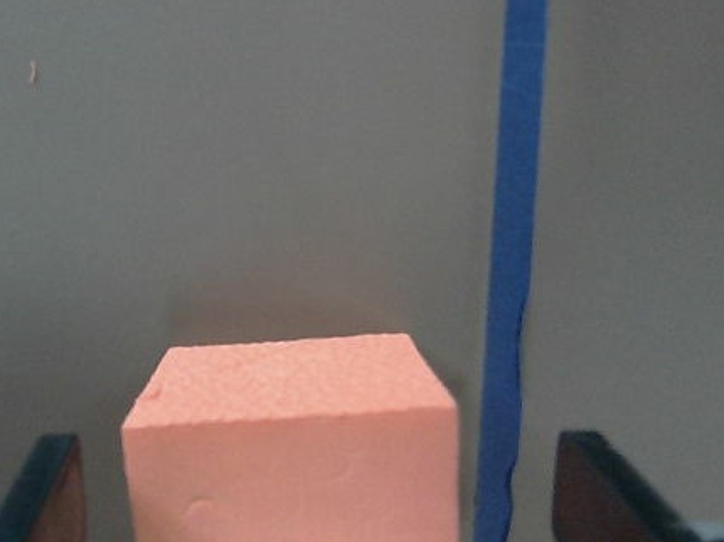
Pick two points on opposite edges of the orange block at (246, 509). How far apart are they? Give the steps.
Actual span ≈ 5.5 cm
Edge pixels: (133, 514), (456, 501)
Span in pixels = √((456 - 133)² + (514 - 501)²) = 323 px
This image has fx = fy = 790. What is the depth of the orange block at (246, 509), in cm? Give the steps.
Depth = focal length · actual span / span in pixels = 790 · 5.5 / 323 = 13.5 cm
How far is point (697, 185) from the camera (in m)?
0.185
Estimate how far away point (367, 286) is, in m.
0.191
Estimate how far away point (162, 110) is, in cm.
18.7
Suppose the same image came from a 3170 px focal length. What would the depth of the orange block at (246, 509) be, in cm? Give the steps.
Depth = focal length · actual span / span in pixels = 3170 · 5.5 / 323 = 54.0 cm
